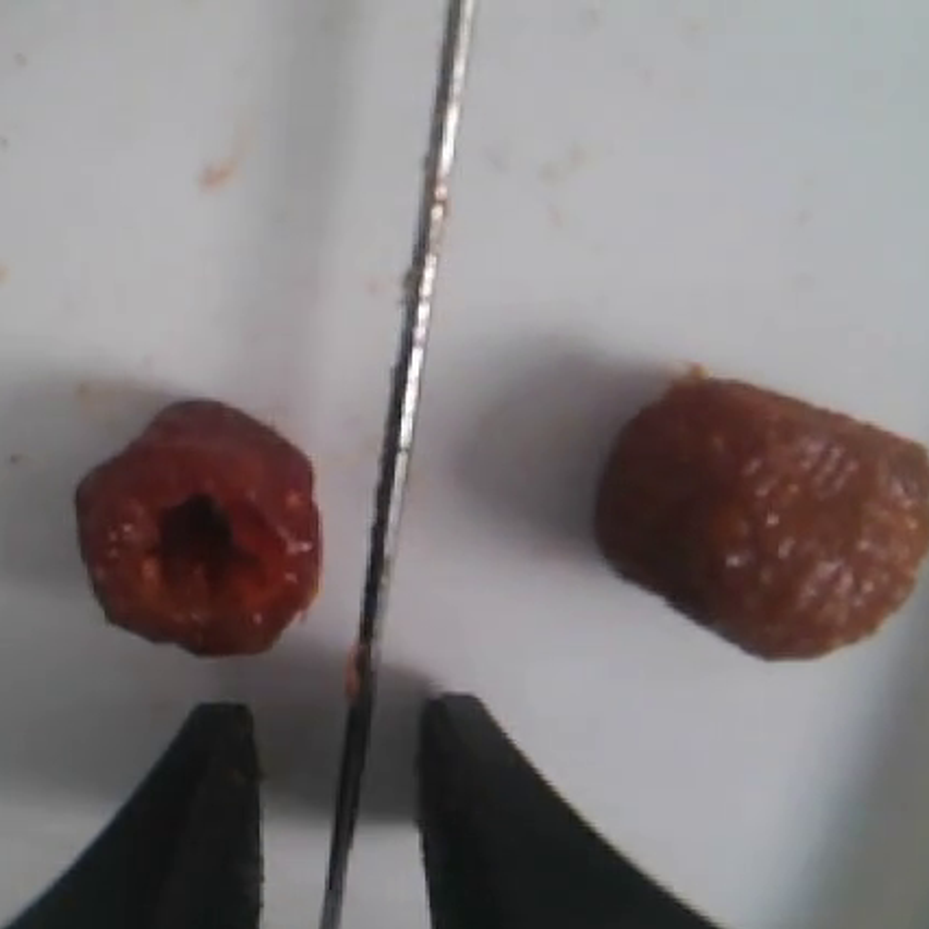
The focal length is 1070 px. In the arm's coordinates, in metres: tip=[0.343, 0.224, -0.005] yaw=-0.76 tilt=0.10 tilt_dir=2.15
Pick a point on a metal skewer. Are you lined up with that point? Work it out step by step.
Metal skewer: at (404, 393)
Where the gripper would land: (339, 743)
Offset right in the picture ~ 0.005 m
Offset up in the picture ~ 0.042 m
Picture right, in the arm's axes = (cos(yaw), sin(yaw)) = (cos(-0.76), sin(-0.76)) = (0.725, -0.689)
Picture up, in the arm's axes = (-sin(yaw), cos(yaw)) = (0.689, 0.725)
Move = offset right * picture right + offset up * picture up = 0.005 * (0.725, -0.689) + 0.042 * (0.689, 0.725) = (0.033, 0.027) m
New position = tip + move = (0.343, 0.224) + (0.033, 0.027) = (0.376, 0.251) m
Distance to move = sqrt(0.033**2 + 0.027**2) = 0.043 m
Lined up (within 0.02 m)? 0.043 >= 0.02, so no
